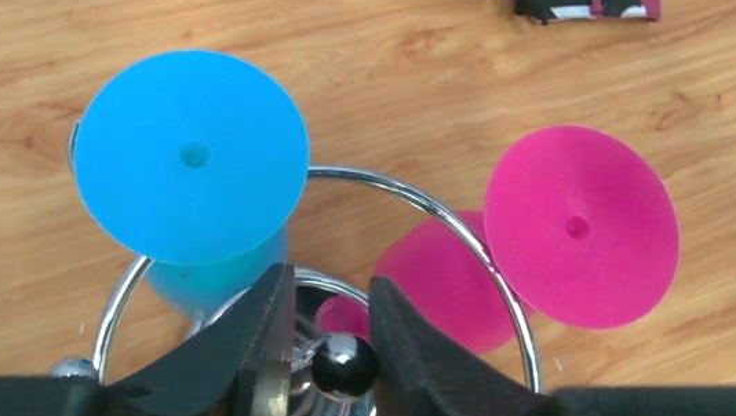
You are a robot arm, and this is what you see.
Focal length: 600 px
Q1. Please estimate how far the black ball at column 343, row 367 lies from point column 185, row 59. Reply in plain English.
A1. The direct distance between the black ball at column 343, row 367 and point column 185, row 59 works out to 5.0 inches.

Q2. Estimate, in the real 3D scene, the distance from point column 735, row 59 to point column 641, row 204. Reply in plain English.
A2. The real-world distance between point column 735, row 59 and point column 641, row 204 is approximately 18.0 inches.

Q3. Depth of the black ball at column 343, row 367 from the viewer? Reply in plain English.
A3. The distance from the camera to the black ball at column 343, row 367 is 4.7 inches.

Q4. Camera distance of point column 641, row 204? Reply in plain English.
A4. From where the picture was taken, point column 641, row 204 is about 8.8 inches away.

